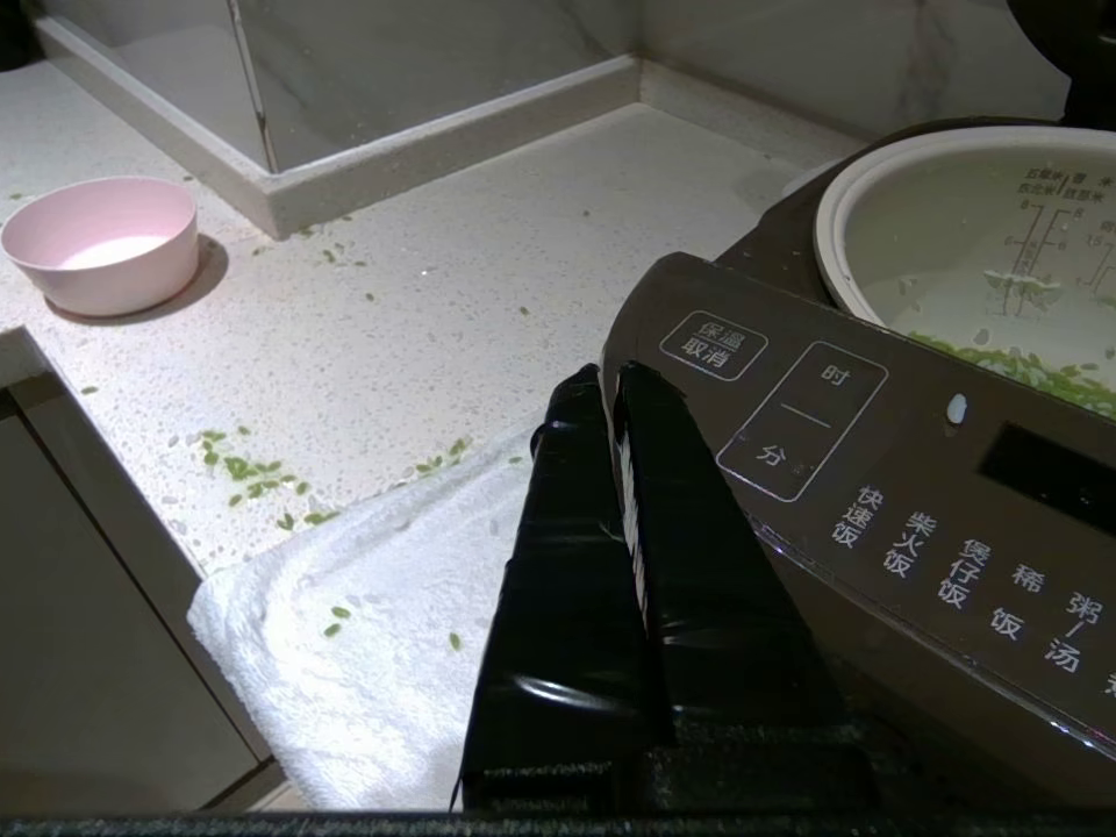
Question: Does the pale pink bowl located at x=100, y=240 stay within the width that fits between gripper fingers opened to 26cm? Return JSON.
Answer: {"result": true}

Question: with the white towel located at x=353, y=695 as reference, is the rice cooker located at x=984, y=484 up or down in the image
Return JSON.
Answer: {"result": "up"}

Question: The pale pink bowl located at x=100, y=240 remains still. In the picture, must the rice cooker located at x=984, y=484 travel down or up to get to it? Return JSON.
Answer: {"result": "up"}

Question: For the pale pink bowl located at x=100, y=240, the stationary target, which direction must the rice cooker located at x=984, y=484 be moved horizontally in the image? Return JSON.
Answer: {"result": "left"}

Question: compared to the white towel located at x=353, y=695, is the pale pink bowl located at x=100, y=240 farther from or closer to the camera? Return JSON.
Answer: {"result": "farther"}

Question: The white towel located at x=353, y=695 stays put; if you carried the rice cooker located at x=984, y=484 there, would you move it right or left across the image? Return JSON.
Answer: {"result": "left"}

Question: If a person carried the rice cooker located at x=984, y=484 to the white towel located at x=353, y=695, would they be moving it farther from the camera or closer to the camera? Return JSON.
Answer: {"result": "farther"}

